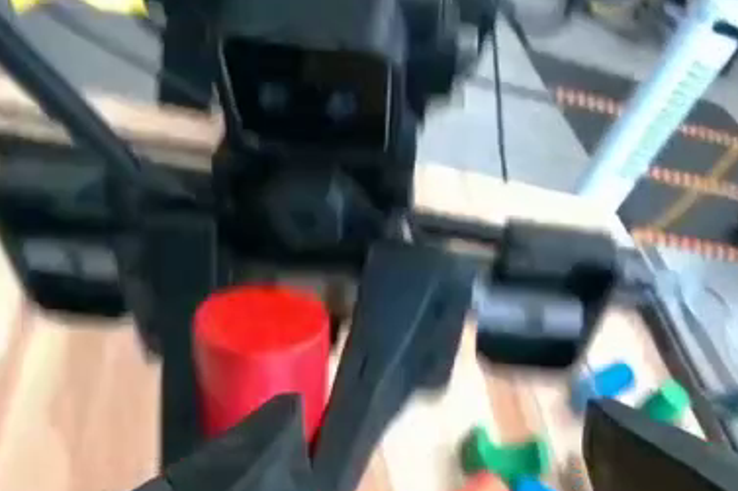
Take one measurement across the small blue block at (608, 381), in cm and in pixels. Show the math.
Physical size ≈ 5.9 cm
Opposite edges: (572, 396), (632, 372)
Apparent size = √((632 - 572)² + (396 - 372)²) = 65 px
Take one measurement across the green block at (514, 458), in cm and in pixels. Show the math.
Physical size ≈ 6.7 cm
Opposite edges: (460, 447), (548, 466)
Apparent size = √((548 - 460)² + (466 - 447)²) = 90 px
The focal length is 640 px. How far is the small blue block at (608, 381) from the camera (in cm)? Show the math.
Distance = focal length × physical size / apparent size = 640 × 5.9 / 65 = 58.1 cm
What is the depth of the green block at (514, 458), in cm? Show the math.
Distance = focal length × physical size / apparent size = 640 × 6.7 / 90 = 47.6 cm
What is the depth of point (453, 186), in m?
0.728
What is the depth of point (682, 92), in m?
1.892
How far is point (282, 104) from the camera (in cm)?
16.4
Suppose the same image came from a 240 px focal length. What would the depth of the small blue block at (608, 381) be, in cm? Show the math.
Distance = focal length × physical size / apparent size = 240 × 5.9 / 65 = 21.8 cm
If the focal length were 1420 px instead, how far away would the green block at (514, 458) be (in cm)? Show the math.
Distance = focal length × physical size / apparent size = 1420 × 6.7 / 90 = 105.7 cm
